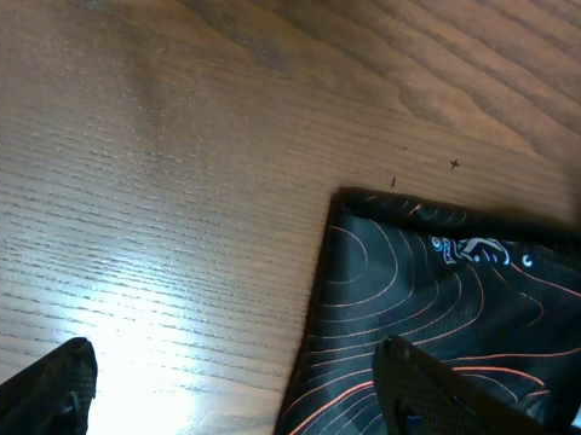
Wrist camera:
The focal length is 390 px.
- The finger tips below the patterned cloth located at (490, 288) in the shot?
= yes
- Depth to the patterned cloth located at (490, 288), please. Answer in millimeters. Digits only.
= 247
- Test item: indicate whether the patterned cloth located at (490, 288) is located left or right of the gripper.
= right
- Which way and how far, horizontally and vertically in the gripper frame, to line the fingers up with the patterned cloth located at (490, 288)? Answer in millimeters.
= 161 to the right, 76 down
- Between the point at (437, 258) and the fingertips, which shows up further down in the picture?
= the fingertips
